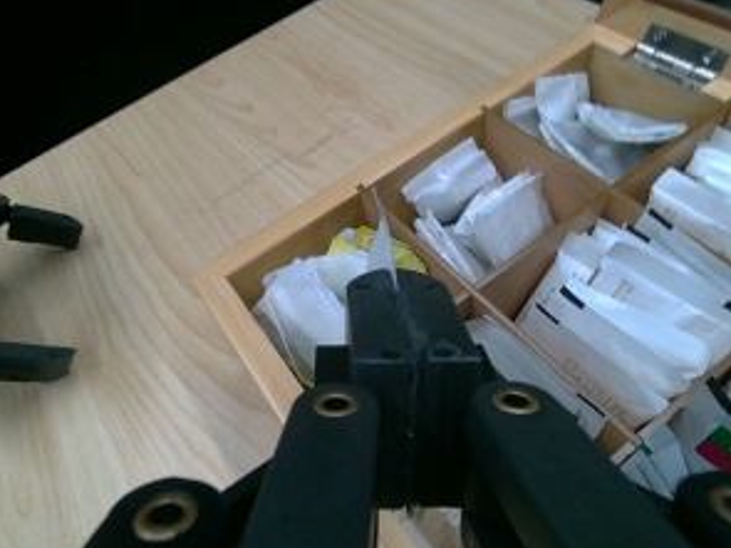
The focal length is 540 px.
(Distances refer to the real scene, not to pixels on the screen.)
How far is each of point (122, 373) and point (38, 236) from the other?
0.376ft

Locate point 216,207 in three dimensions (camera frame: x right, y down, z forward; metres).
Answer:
(-0.097, -0.043, 0.346)

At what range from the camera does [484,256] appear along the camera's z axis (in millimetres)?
227

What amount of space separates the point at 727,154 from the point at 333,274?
165mm

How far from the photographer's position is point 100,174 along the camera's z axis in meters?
0.387

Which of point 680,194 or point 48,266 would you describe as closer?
point 680,194

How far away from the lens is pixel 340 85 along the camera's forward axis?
400 millimetres

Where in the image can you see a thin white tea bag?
(382, 244)

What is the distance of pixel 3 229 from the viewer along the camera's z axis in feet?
1.212

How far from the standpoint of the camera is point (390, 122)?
366 mm

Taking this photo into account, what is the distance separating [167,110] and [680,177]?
0.361m

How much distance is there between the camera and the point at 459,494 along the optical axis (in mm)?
81

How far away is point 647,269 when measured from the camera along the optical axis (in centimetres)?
18.7

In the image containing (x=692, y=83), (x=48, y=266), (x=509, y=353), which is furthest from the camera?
(x=48, y=266)

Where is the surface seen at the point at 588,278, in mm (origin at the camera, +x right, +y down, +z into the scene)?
(80, 2, 195)

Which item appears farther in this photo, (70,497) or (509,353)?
(70,497)

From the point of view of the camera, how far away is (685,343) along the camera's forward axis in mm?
171

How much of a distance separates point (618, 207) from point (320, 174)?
192 mm
